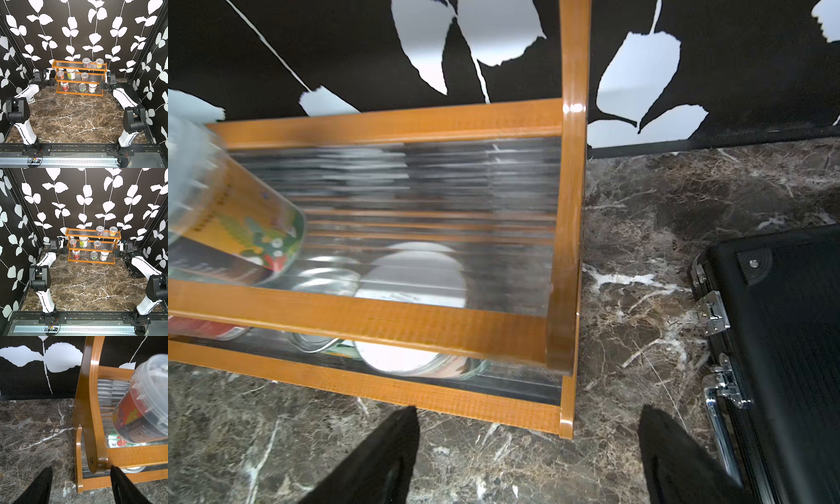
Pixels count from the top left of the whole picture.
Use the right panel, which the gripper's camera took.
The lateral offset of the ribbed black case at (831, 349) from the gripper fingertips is 7.9 inches to the right.
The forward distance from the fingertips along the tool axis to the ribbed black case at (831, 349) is 3.1 inches.
